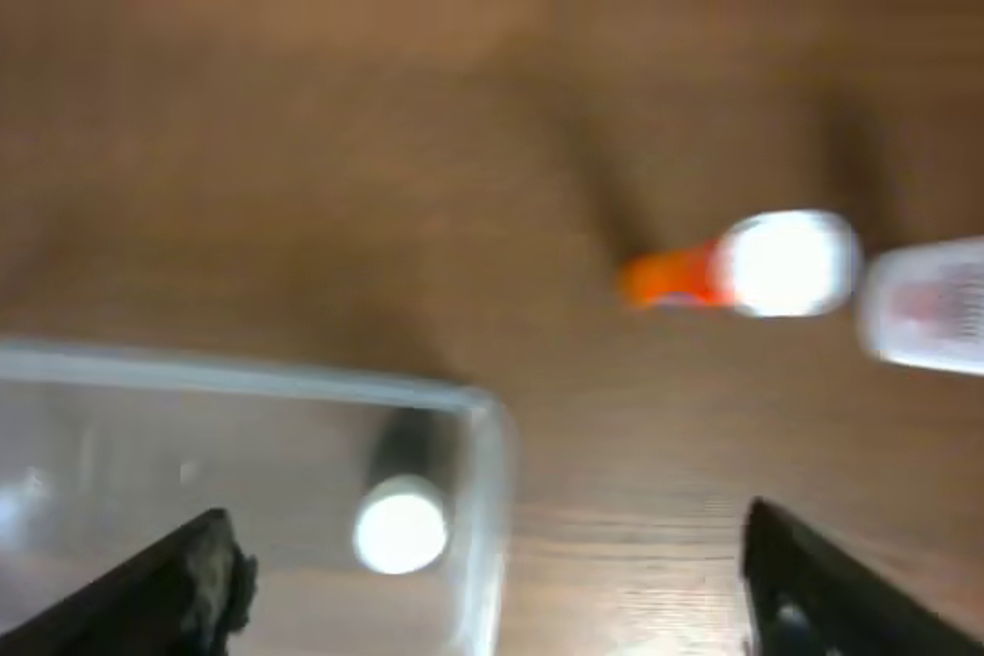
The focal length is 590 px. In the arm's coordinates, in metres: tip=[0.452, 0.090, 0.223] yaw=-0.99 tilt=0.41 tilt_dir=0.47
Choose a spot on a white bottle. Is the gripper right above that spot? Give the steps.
White bottle: pixel (955, 294)
Spot straight below the gripper: (448, 382)
Error right in the picture: about 0.233 m
Error up in the picture: about 0.048 m
Picture right, in the arm's axes = (cos(yaw), sin(yaw)) = (cos(-0.99), sin(-0.99)) = (0.549, -0.836)
Picture up, in the arm's axes = (-sin(yaw), cos(yaw)) = (0.836, 0.549)
Move = error right * picture right + error up * picture up = 0.233 * (0.549, -0.836) + 0.048 * (0.836, 0.549) = (0.168, -0.168) m
Target = tip + move = (0.452, 0.090) + (0.168, -0.168) = (0.620, -0.078) m
Length of the move = sqrt(0.168^2 + (-0.168)^2) = 0.238 m
Lined up (within 0.02 m)? 0.238 >= 0.02, so no
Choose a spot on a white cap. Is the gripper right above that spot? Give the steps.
White cap: pixel (401, 522)
Spot straight below the gripper: (448, 382)
Error right in the picture: about -0.018 m
Error up in the picture: about -0.038 m
Picture right, in the arm's axes = (cos(yaw), sin(yaw)) = (cos(-0.99), sin(-0.99)) = (0.549, -0.836)
Picture up, in the arm's axes = (-sin(yaw), cos(yaw)) = (0.836, 0.549)
Move = error right * picture right + error up * picture up = -0.018 * (0.549, -0.836) + (-0.038) * (0.836, 0.549) = (-0.042, -0.006) m
Target = tip + move = (0.452, 0.090) + (-0.042, -0.006) = (0.410, 0.084) m
Length of the move = sqrt((-0.042)^2 + (-0.006)^2) = 0.042 m
Lined up (within 0.02 m)? 0.042 >= 0.02, so no
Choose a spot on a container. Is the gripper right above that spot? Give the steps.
Container: pixel (68, 447)
Spot straight below the gripper: (448, 382)
Error right in the picture: about -0.208 m
Error up in the picture: about -0.037 m
Picture right, in the arm's axes = (cos(yaw), sin(yaw)) = (cos(-0.99), sin(-0.99)) = (0.549, -0.836)
Picture up, in the arm's axes = (-sin(yaw), cos(yaw)) = (0.836, 0.549)
Move = error right * picture right + error up * picture up = -0.208 * (0.549, -0.836) + (-0.037) * (0.836, 0.549) = (-0.145, 0.154) m
Target = tip + move = (0.452, 0.090) + (-0.145, 0.154) = (0.307, 0.244) m
Length of the move = sqrt((-0.145)^2 + 0.154^2) = 0.212 m
Lined up (within 0.02 m)? 0.212 >= 0.02, so no
